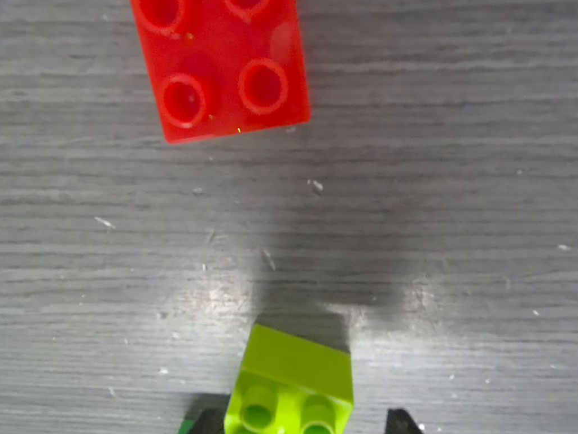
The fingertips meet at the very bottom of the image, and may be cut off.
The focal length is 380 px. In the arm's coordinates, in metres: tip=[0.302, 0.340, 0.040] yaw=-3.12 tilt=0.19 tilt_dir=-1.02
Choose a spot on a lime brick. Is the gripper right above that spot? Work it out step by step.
Lime brick: at (289, 427)
Where the gripper would land: (319, 408)
Offset right in the picture ~ -0.008 m
Offset up in the picture ~ -0.007 m
Picture right, in the arm's axes = (cos(yaw), sin(yaw)) = (cos(-3.12), sin(-3.12)) = (-1.000, -0.022)
Picture up, in the arm's axes = (-sin(yaw), cos(yaw)) = (0.022, -1.000)
Move = offset right * picture right + offset up * picture up = -0.008 * (-1.000, -0.022) + (-0.007) * (0.022, -1.000) = (0.008, 0.007) m
New position = tip + move = (0.302, 0.340) + (0.008, 0.007) = (0.310, 0.347) m
Distance to move = sqrt(0.008**2 + 0.007**2) = 0.011 m
Lined up (within 0.02 m)? 0.011 < 0.02, so yes
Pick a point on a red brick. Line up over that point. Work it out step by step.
Red brick: at (218, 39)
Where the gripper would land: (319, 408)
Offset right in the picture ~ -0.020 m
Offset up in the picture ~ 0.083 m
Picture right, in the arm's axes = (cos(yaw), sin(yaw)) = (cos(-3.12), sin(-3.12)) = (-1.000, -0.022)
Picture up, in the arm's axes = (-sin(yaw), cos(yaw)) = (0.022, -1.000)
Move = offset right * picture right + offset up * picture up = -0.020 * (-1.000, -0.022) + 0.083 * (0.022, -1.000) = (0.022, -0.083) m
New position = tip + move = (0.302, 0.340) + (0.022, -0.083) = (0.324, 0.257) m
Distance to move = sqrt(0.022**2 + (-0.083)**2) = 0.086 m
Lined up before the move (within 0.02 m)? 0.086 >= 0.02, so no
